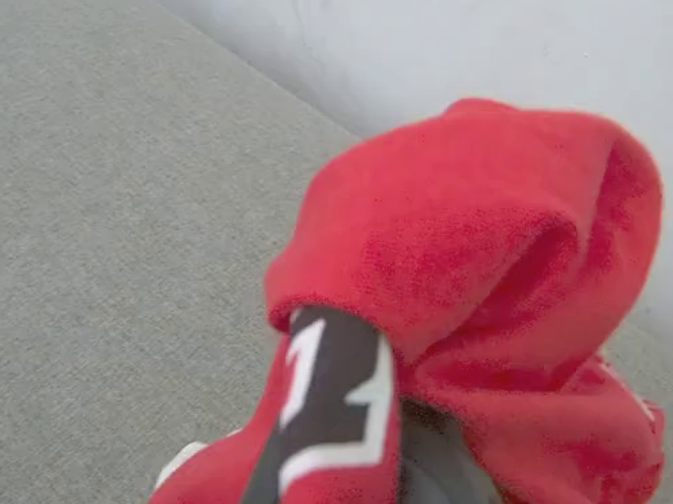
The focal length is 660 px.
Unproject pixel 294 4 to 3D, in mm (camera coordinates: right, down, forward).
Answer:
(-34, -196, 525)

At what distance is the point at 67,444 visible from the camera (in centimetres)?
26.8

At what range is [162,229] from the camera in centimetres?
34.1

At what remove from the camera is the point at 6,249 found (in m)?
0.322

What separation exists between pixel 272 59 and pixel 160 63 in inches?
6.77

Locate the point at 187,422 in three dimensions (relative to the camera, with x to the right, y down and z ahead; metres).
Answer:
(-0.062, 0.071, 0.277)

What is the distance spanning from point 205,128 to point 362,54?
16.5 cm

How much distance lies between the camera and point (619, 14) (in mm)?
348

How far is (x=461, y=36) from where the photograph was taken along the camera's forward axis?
1.415 feet

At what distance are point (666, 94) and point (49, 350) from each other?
339 millimetres

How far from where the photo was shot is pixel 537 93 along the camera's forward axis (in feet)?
1.366

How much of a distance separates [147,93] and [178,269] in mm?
141

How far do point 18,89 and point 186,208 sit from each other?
13.8cm

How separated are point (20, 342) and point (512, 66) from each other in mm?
319

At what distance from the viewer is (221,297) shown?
319 mm

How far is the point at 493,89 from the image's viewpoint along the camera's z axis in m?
0.438

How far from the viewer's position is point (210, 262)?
0.331 m

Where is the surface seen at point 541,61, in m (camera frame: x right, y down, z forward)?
(0.125, -0.117, 0.400)
